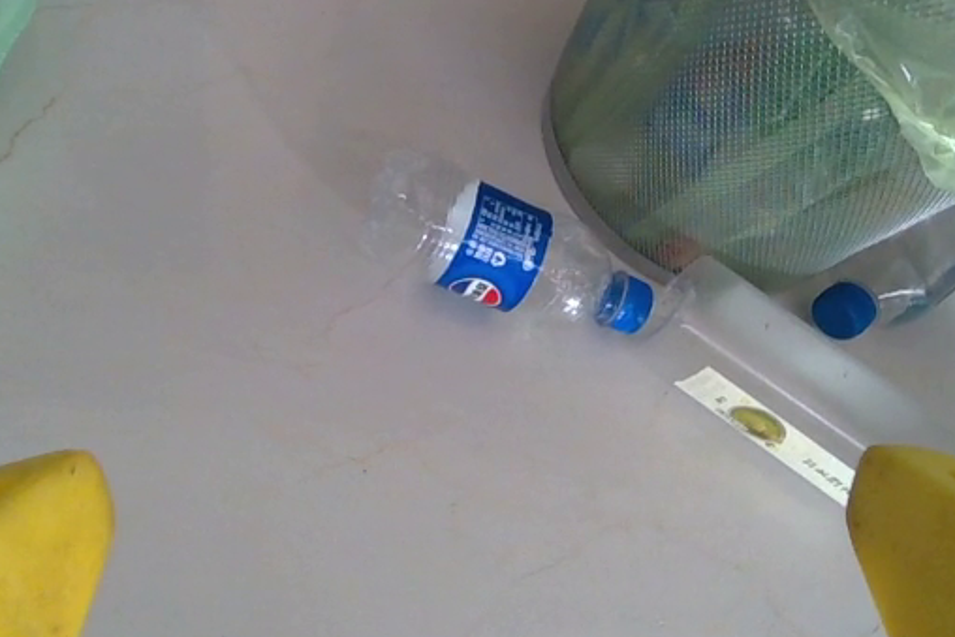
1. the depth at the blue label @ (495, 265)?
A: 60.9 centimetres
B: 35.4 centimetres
B
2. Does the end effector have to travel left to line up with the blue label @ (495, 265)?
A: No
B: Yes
A
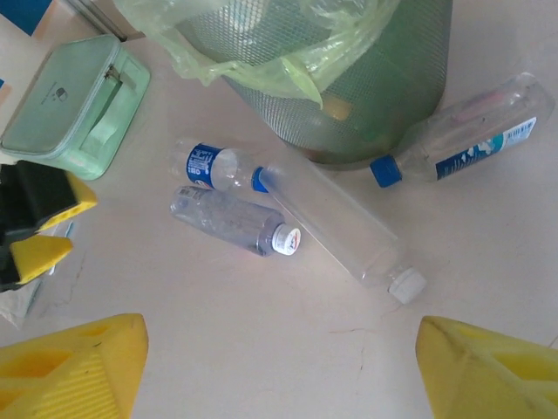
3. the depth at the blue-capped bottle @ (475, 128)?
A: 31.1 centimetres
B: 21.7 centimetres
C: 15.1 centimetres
A
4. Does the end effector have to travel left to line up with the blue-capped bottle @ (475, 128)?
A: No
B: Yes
A
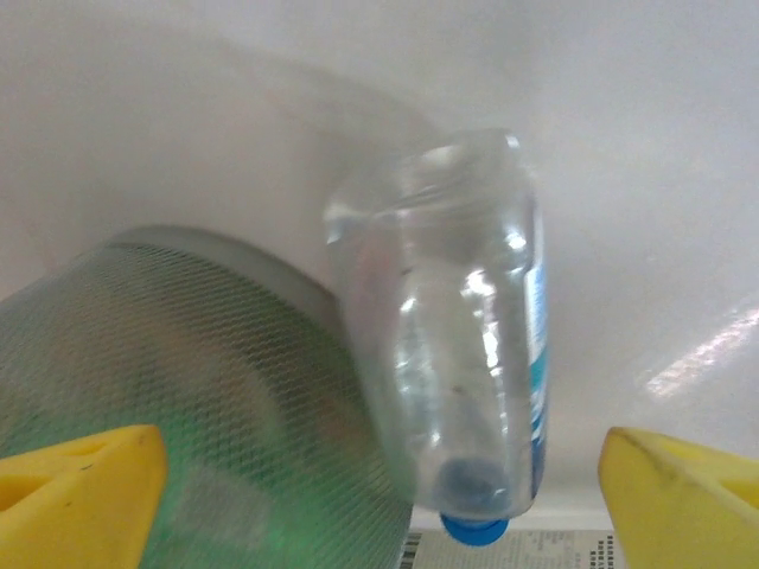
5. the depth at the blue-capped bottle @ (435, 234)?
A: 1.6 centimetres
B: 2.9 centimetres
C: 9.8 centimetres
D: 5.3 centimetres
C
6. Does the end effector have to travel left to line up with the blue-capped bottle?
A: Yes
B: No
B
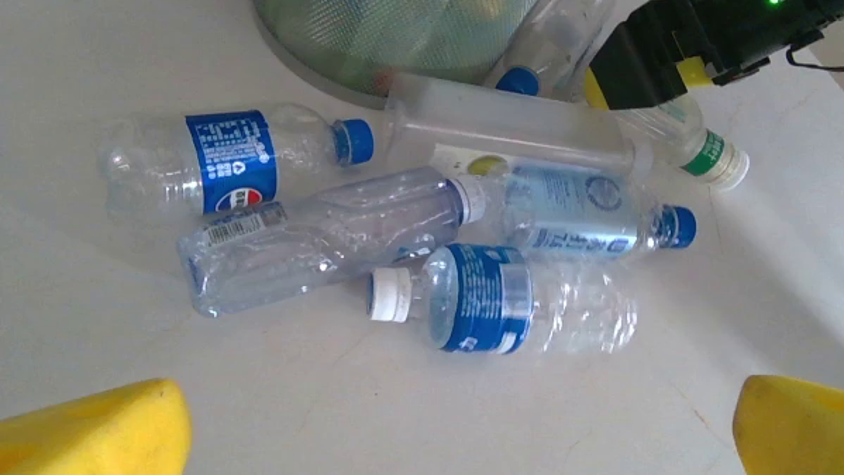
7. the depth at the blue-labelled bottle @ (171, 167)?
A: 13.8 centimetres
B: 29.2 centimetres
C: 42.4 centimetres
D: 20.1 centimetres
B
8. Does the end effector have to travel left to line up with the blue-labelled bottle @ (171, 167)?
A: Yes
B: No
A
